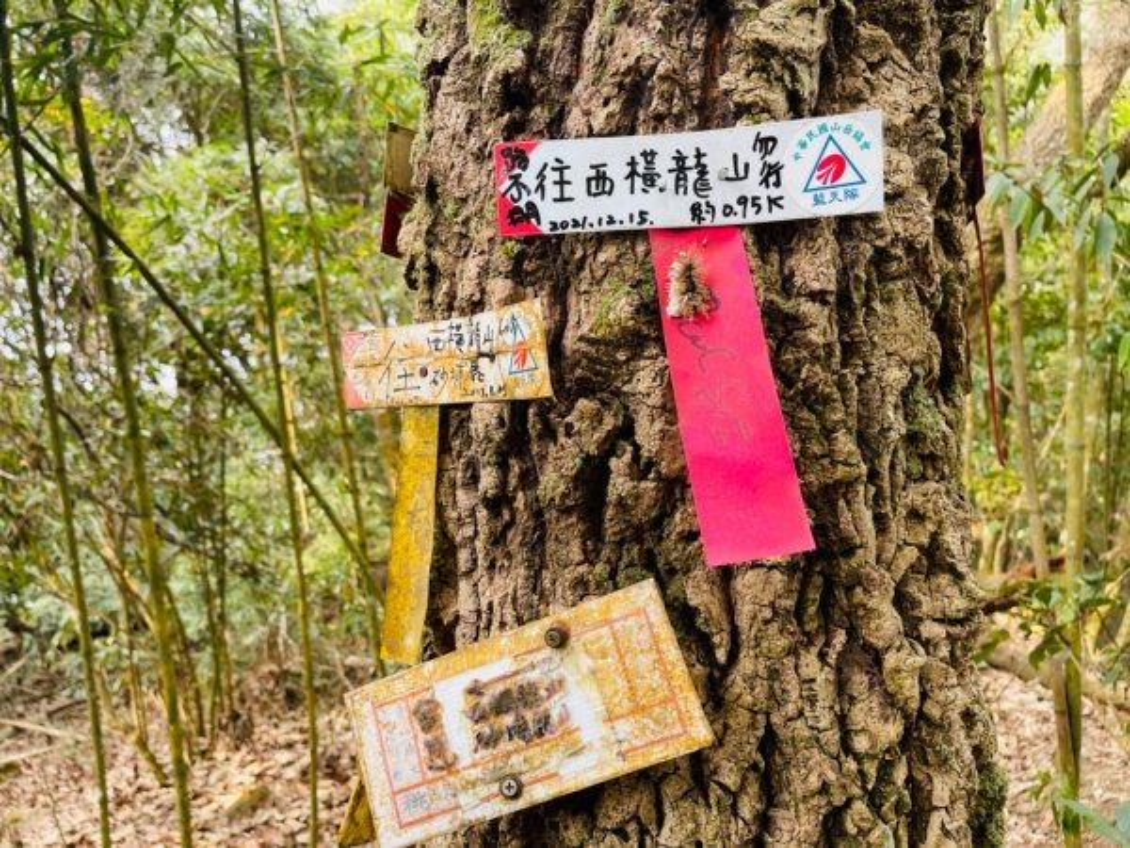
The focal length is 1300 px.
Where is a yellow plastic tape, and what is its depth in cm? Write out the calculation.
Position in the image: (411, 536)
Edge pixels: (400, 662), (422, 407)
Size in the image = √((422 - 400)² + (662 - 407)²) = 256 px
Real size ≈ 15.0 cm
Depth = focal length × real size / size in the image = 1300 × 15.0 / 256 = 76.2 cm
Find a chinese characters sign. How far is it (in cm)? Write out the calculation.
Position in the image: (694, 176)
Edge pixels: (498, 191), (882, 161)
Size in the image = √((882 - 498)² + (191 - 161)²) = 385 px
Real size ≈ 20.2 cm
Depth = focal length × real size / size in the image = 1300 × 20.2 / 385 = 68.2 cm
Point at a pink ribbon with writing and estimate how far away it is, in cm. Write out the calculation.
Position in the image: (729, 404)
Edge pixels: (695, 230), (759, 558)
Size in the image = √((759 - 695)² + (558 - 230)²) = 334 px
Real size ≈ 17.4 cm
Depth = focal length × real size / size in the image = 1300 × 17.4 / 334 = 67.7 cm
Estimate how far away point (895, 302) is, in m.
0.712
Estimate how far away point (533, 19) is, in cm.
71.0
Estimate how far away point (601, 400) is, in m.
0.697
